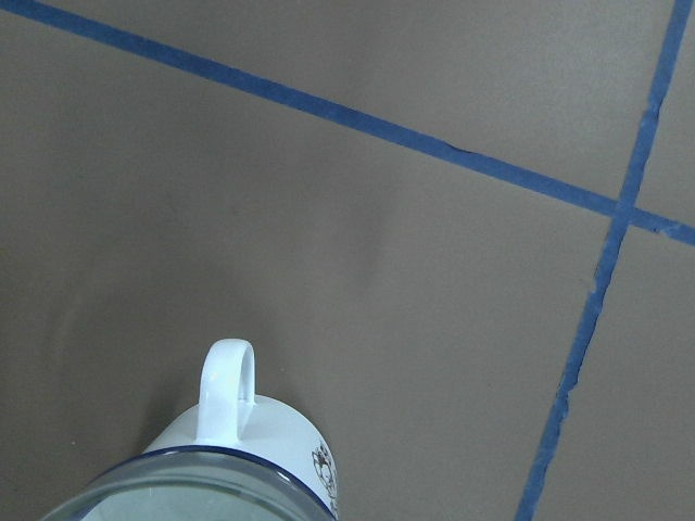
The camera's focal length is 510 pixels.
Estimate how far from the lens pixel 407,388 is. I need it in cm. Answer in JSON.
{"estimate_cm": 26.8}
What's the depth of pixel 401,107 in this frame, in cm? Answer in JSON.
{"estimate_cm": 26.7}
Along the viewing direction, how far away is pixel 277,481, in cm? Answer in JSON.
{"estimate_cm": 16.8}
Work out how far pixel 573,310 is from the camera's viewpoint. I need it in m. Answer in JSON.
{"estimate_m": 0.272}
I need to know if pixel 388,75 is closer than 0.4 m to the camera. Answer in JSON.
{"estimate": true}
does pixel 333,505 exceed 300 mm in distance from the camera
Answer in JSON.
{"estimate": false}
